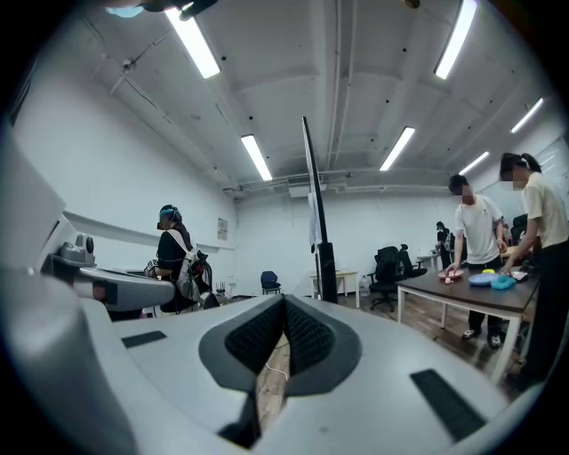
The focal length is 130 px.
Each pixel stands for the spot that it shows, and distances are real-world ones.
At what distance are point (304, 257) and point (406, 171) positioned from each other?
13.130 ft

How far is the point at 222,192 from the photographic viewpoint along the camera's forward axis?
334.8 centimetres

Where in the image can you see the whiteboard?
(316,222)

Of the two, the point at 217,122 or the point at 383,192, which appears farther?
the point at 383,192

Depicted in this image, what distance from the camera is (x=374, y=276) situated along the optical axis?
2.530 m

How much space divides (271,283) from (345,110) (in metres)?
3.691

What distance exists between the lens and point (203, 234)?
260.9 cm

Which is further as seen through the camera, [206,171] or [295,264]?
[295,264]

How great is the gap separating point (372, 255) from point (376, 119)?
307.1 cm

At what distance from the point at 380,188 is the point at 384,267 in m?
2.091

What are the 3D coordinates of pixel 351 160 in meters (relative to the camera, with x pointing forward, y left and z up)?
(3.098, -1.691, 1.777)

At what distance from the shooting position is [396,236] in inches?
118.36

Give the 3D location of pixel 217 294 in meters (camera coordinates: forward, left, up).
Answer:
(2.643, 1.561, -1.493)

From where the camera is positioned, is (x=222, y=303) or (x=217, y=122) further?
(x=222, y=303)

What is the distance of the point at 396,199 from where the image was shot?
3.183 metres

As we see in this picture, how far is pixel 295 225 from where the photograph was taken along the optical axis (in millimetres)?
3656

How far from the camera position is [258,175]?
10.972 ft

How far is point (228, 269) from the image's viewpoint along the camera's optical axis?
3329mm
